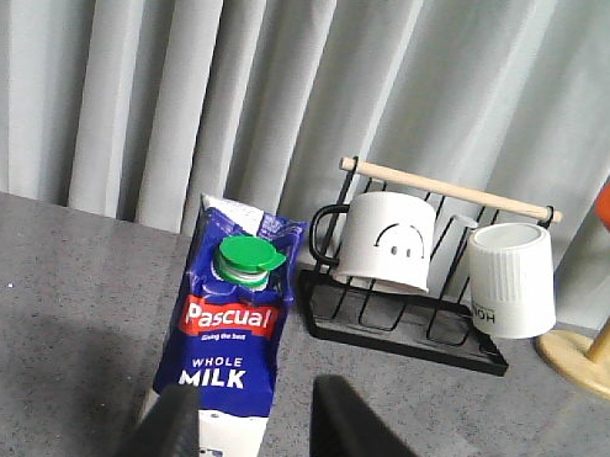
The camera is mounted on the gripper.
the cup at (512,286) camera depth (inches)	24
